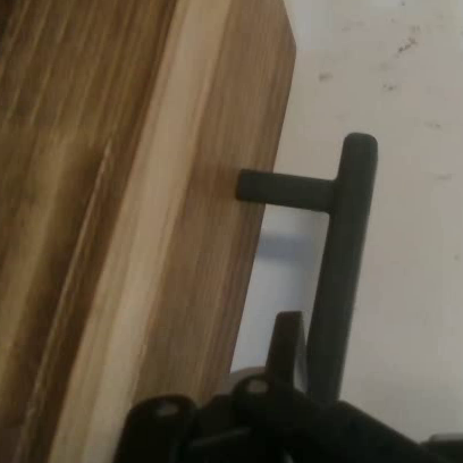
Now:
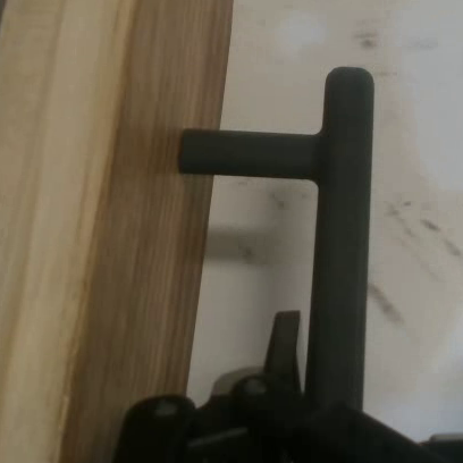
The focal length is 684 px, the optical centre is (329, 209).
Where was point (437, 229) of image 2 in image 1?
out of view
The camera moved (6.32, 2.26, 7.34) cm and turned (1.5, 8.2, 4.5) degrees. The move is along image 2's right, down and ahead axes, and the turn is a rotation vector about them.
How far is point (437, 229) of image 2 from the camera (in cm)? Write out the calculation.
In image 1: out of view, so can't triangulate
Estimated depth ≈ 26.3 cm
